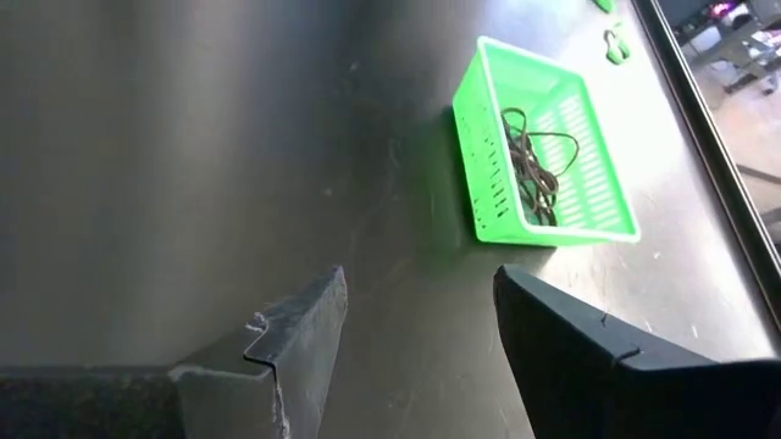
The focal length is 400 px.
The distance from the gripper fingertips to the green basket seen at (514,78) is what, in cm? About 26.5 cm.
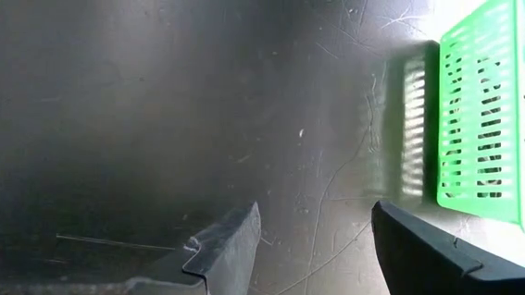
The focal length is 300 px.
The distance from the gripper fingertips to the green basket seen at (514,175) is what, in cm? About 11.6 cm.
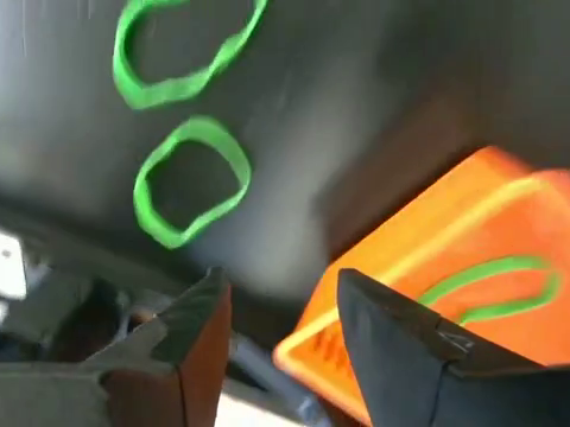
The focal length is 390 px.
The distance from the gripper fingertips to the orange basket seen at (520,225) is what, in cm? About 12.4 cm.
